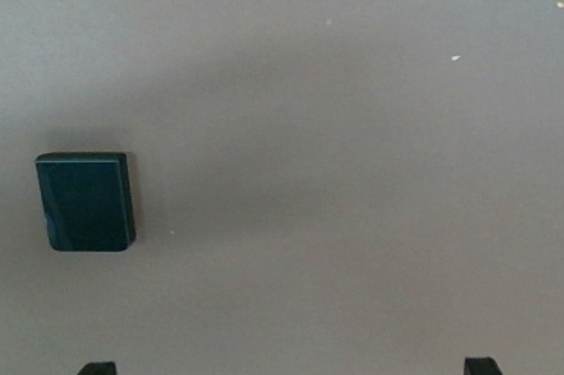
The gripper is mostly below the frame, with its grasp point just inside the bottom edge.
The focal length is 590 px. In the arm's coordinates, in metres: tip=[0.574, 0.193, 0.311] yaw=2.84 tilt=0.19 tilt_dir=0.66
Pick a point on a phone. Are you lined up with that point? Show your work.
Phone: at (85, 199)
Spot straight below the gripper: (355, 125)
Gap right in the image ≈ -0.221 m
Gap up in the image ≈ -0.059 m
Image right, in the arm's axes = (cos(yaw), sin(yaw)) = (cos(2.84), sin(2.84)) = (-0.955, 0.297)
Image up, in the arm's axes = (-sin(yaw), cos(yaw)) = (-0.297, -0.955)
Move = gap right · image right + gap up · image up = -0.221 · (-0.955, 0.297) + (-0.059) · (-0.297, -0.955) = (0.229, -0.009) m
New position = tip + move = (0.574, 0.193) + (0.229, -0.009) = (0.803, 0.184) m
Distance to move = √(0.229² + (-0.009)²) = 0.229 m
Lined up (within 0.02 m)? 0.229 ≥ 0.02, so no
